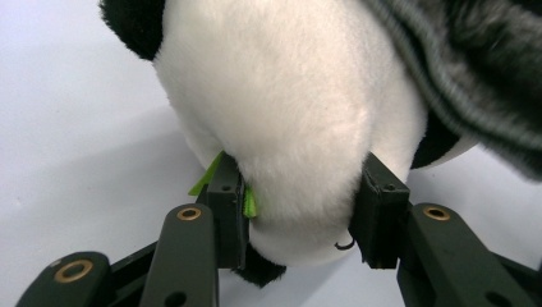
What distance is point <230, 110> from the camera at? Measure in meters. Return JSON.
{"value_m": 0.082}
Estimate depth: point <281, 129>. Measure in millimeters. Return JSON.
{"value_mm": 84}
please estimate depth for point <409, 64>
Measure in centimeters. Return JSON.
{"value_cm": 11.2}
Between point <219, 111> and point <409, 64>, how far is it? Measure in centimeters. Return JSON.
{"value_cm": 8.1}
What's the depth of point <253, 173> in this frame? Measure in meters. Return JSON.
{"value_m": 0.087}
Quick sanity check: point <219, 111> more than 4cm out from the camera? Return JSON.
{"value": true}
